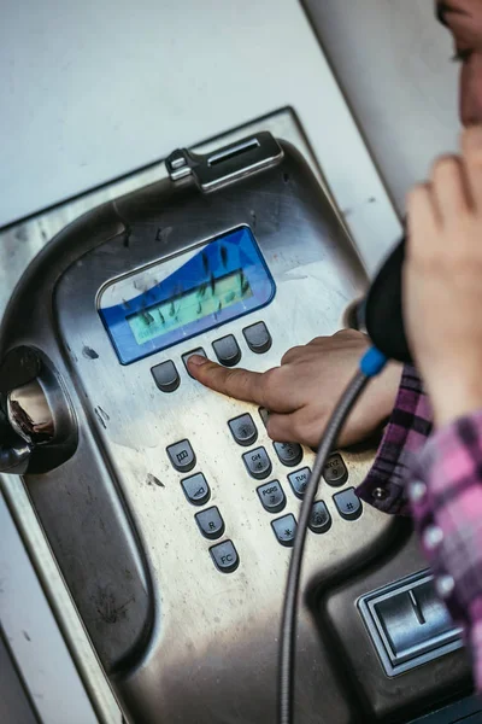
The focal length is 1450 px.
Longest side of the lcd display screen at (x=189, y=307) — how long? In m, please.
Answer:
0.102 m
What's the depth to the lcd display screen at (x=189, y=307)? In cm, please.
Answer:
117.3 cm
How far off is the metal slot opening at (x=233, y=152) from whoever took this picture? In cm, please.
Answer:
119.8 cm
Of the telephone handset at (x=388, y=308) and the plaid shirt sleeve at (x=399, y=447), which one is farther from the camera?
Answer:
the plaid shirt sleeve
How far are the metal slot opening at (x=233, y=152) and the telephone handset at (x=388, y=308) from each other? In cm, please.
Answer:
29.8 cm
